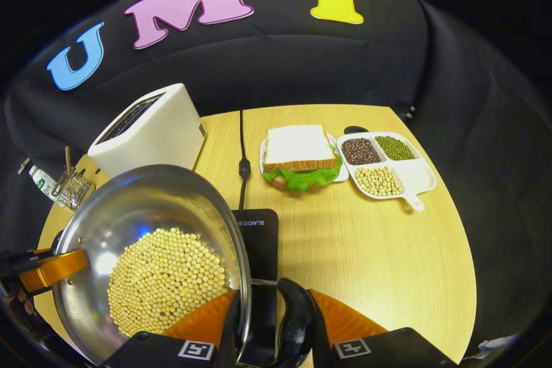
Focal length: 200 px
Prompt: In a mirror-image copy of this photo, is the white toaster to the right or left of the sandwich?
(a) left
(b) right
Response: (b) right

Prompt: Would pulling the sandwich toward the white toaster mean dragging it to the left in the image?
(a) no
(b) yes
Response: (b) yes

